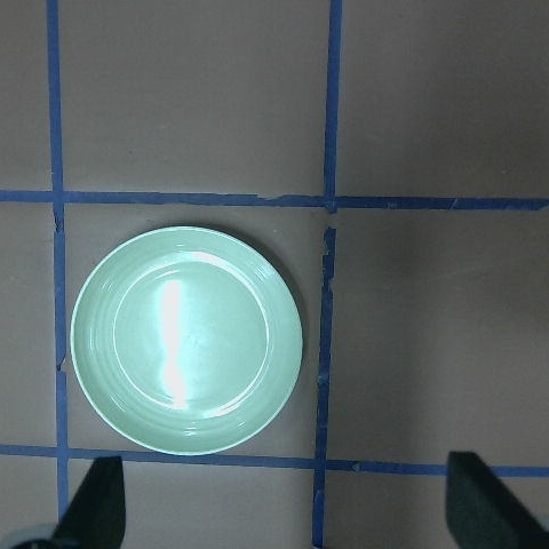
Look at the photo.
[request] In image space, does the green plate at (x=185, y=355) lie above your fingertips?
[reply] yes
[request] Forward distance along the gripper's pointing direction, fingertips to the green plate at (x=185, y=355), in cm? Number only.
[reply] 32.0
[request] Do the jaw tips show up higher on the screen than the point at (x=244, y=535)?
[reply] yes
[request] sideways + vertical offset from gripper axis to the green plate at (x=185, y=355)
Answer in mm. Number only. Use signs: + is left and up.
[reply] (62, -49)
